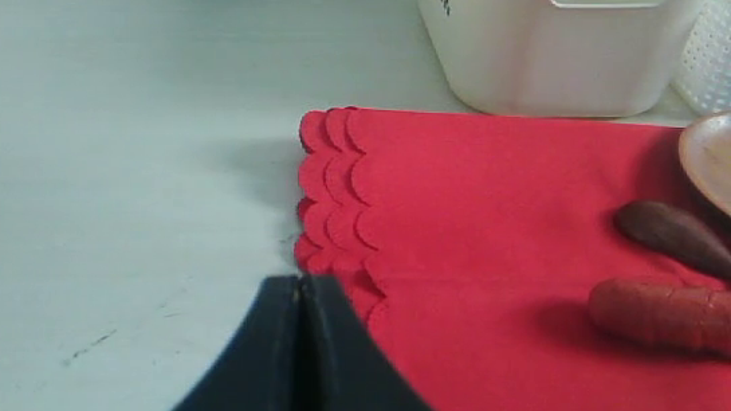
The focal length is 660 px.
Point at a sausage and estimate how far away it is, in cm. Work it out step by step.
Position in the image: (652, 314)
Edges: (656, 347), (665, 285)
Span in pixels = sqrt((665 - 656)**2 + (347 - 285)**2) = 63 px
True span ~ 2.9 cm
Distance from the camera = focal length * true span / span in pixels = 660 * 2.9 / 63 = 30.4 cm
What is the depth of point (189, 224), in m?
0.392
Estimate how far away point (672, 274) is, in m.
0.350
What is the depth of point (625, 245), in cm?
37.0
